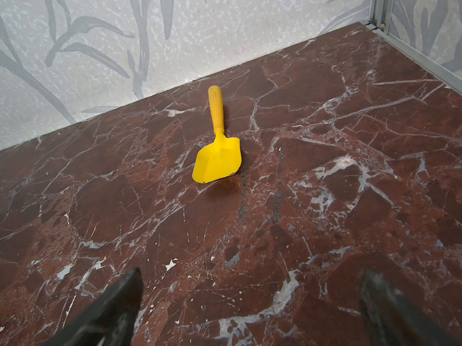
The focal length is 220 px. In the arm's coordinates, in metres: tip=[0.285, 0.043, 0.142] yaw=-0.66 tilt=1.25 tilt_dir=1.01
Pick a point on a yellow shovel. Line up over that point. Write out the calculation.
Yellow shovel: pixel (218, 158)
Where the gripper would land: (291, 327)
Gap right in the picture ≈ -0.076 m
Gap up in the picture ≈ 0.188 m
Picture right, in the arm's axes = (cos(yaw), sin(yaw)) = (cos(-0.66), sin(-0.66)) = (0.790, -0.613)
Picture up, in the arm's axes = (-sin(yaw), cos(yaw)) = (0.613, 0.790)
Move = gap right × picture right + gap up × picture up = -0.076 × (0.790, -0.613) + 0.188 × (0.613, 0.790) = (0.055, 0.195) m
Goal = tip + move = (0.285, 0.043) + (0.055, 0.195) = (0.340, 0.238) m
Length of the move = √(0.055² + 0.195²) = 0.203 m
Lined up already (within 0.02 m)? 0.203 ≥ 0.02, so no
